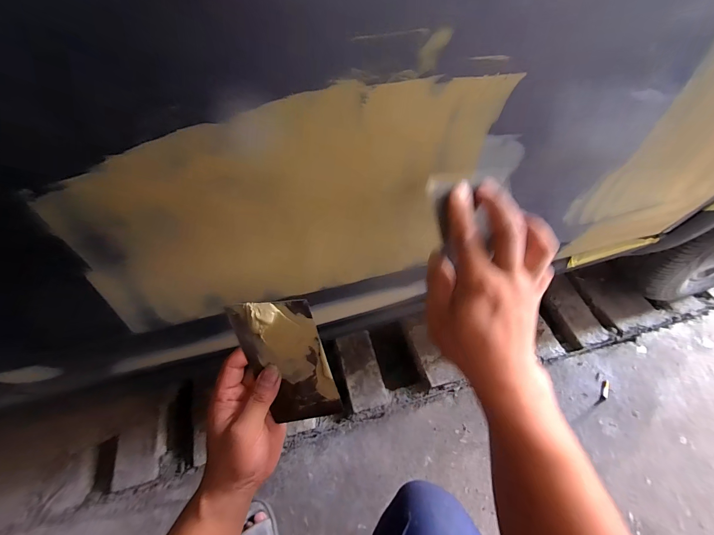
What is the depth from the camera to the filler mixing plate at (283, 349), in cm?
29.1
